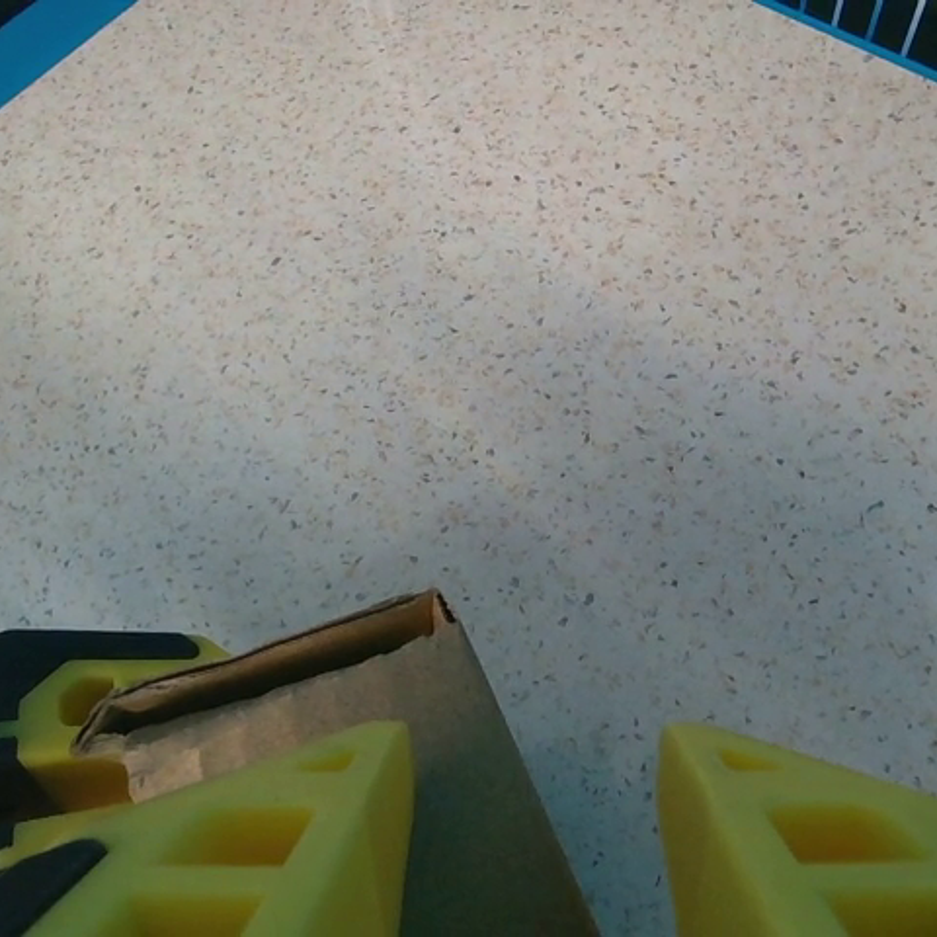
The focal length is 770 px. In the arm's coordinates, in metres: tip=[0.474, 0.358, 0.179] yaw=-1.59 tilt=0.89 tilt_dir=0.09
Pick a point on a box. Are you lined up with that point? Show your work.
Box: pixel (487, 869)
Where the gripper would land if lowered straight down: (542, 764)
Error right in the picture ≈ -0.007 m
Error up in the picture ≈ -0.012 m
Picture right, in the arm's axes = (cos(yaw), sin(yaw)) = (cos(-1.59), sin(-1.59)) = (-0.019, -1.000)
Picture up, in the arm's axes = (-sin(yaw), cos(yaw)) = (1.000, -0.019)
Move = error right * picture right + error up * picture up = -0.007 * (-0.019, -1.000) + (-0.012) * (1.000, -0.019) = (-0.012, 0.007) m
Target = tip + move = (0.474, 0.358) + (-0.012, 0.007) = (0.462, 0.365) m
Length of the move = sqrt((-0.012)^2 + 0.007^2) = 0.014 m
Lined up (within 0.02 m)? 0.014 < 0.02, so yes
